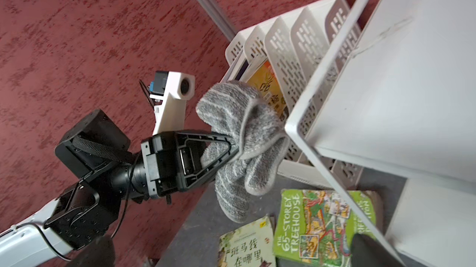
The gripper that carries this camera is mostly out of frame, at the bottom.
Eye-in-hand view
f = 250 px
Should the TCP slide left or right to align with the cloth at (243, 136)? right
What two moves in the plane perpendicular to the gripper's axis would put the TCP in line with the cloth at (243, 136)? 1.4 cm to the right, then 5.5 cm down
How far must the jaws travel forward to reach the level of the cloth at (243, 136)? around 16.1 cm
